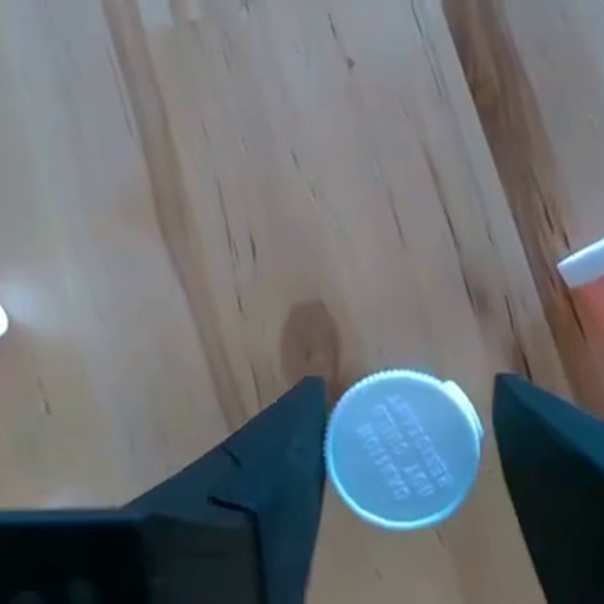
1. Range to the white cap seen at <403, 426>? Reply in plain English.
In camera coordinates, the white cap seen at <403, 426> has a depth of 0.09 metres.
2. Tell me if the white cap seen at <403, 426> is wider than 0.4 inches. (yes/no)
yes
